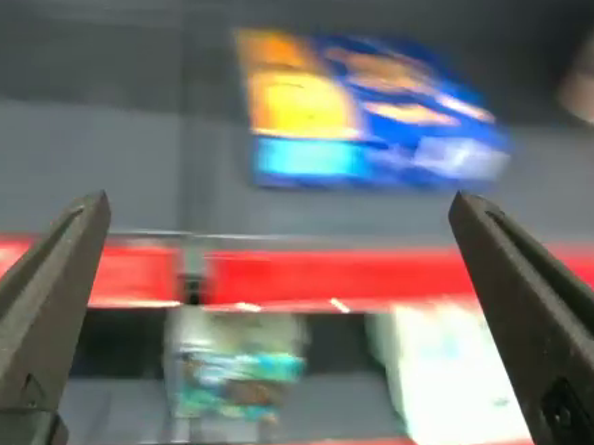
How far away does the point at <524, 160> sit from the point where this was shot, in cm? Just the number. 39.8
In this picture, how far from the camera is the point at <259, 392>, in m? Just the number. 0.544
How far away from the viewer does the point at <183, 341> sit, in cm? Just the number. 45.2
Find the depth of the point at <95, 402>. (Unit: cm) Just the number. 58.9
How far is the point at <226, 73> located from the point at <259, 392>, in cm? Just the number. 37.4
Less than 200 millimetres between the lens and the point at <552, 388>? Yep
